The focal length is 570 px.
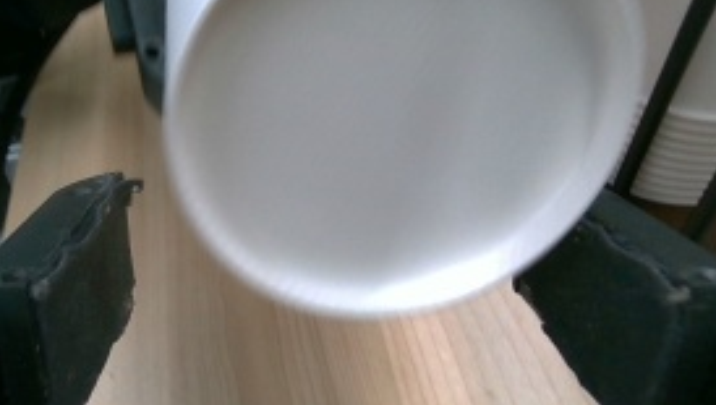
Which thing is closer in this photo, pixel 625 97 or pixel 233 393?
pixel 625 97

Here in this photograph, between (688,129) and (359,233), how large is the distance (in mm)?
170

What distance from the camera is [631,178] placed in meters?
0.233

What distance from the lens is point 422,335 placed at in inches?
9.11

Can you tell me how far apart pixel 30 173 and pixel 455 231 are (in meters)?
0.293

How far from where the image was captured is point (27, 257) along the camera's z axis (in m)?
0.066

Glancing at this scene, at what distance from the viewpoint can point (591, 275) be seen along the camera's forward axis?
0.278 ft

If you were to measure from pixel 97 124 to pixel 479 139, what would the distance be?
29.7cm

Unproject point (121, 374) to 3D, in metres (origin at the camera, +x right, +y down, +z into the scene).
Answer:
(-0.099, 0.073, 0.229)

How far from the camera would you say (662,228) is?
0.275 ft

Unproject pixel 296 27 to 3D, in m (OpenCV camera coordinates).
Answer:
(-0.008, -0.022, 0.070)

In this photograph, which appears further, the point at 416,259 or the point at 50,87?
the point at 50,87

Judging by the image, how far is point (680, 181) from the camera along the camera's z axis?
23.3 centimetres

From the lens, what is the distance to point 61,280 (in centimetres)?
6.6

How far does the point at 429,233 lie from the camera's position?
92 mm

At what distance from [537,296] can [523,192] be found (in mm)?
22

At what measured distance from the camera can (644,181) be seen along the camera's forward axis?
9.36 inches

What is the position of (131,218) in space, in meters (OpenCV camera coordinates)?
(-0.116, 0.008, 0.278)

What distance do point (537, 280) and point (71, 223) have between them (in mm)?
72

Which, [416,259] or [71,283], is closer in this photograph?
[71,283]

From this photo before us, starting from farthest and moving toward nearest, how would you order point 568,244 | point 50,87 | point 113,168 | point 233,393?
point 50,87 > point 113,168 > point 233,393 > point 568,244

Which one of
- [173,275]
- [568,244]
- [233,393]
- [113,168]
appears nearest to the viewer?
[568,244]

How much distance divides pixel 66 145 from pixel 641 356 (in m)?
0.320
